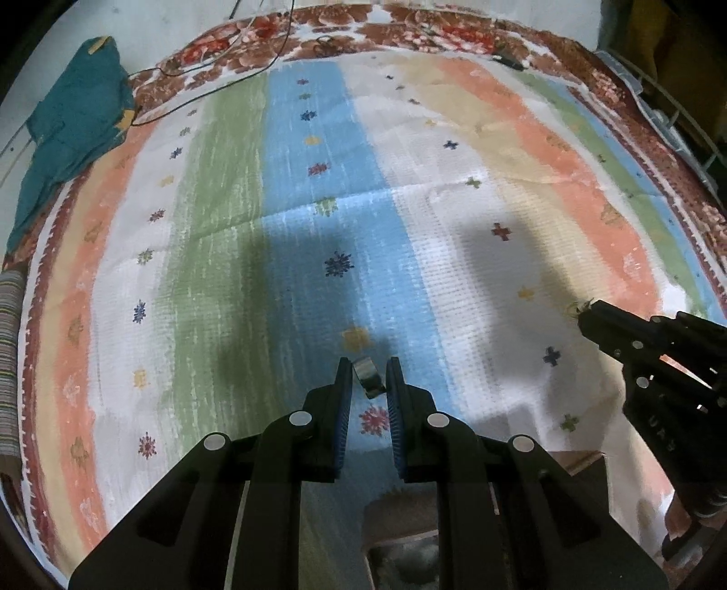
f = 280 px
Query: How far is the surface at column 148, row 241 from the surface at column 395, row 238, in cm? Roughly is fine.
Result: 25
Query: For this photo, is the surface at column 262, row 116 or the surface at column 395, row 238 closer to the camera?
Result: surface at column 395, row 238
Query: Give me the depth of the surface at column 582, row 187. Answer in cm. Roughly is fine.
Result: 26
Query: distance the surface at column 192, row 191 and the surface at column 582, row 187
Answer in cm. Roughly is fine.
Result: 47
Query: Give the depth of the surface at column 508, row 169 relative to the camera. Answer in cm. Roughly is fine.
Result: 26
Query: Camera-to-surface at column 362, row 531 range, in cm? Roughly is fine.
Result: 14
